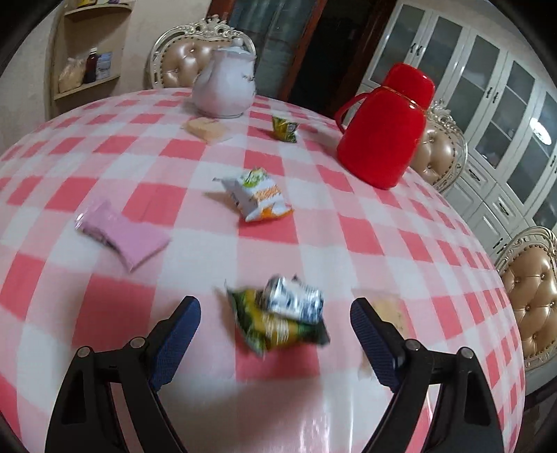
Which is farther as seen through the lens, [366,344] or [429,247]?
[429,247]

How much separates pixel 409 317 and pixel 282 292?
145mm

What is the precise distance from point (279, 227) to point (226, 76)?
28.3 cm

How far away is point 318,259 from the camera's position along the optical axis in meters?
0.185

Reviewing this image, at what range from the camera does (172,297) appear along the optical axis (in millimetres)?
125

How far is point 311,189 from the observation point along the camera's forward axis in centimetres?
26.2

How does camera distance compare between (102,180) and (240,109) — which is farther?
(240,109)

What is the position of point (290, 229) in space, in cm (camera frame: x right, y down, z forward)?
(1.5, -1.1, 20.1)

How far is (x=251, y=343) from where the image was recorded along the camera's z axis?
0.106m

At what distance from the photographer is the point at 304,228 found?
0.682 ft

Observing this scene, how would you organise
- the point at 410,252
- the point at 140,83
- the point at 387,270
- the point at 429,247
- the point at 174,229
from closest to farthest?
the point at 174,229, the point at 387,270, the point at 410,252, the point at 429,247, the point at 140,83

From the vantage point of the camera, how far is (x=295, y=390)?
10.7cm

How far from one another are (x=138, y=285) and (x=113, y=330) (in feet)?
0.121

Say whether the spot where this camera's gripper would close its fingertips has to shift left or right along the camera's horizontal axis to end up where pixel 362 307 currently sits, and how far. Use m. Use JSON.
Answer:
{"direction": "right", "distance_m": 0.046}

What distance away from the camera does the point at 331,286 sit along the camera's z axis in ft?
0.557

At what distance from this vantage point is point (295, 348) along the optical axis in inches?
5.01

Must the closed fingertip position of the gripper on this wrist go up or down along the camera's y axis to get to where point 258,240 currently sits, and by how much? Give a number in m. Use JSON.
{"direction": "up", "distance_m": 0.035}

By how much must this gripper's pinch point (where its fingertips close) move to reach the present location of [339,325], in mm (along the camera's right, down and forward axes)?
(49, 29, 16)

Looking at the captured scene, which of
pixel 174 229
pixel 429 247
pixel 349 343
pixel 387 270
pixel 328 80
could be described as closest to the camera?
pixel 349 343

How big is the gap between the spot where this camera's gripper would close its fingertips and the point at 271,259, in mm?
45

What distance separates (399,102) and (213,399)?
1.359 ft

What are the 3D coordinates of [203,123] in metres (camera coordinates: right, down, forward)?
(-0.111, -0.180, 0.282)

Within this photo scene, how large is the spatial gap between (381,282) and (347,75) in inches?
86.30

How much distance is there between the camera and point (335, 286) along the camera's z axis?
171 millimetres

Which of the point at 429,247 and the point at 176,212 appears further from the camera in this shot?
the point at 429,247

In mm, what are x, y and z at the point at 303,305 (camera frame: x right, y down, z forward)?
(16, 36, 116)

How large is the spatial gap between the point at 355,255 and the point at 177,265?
16.3 centimetres
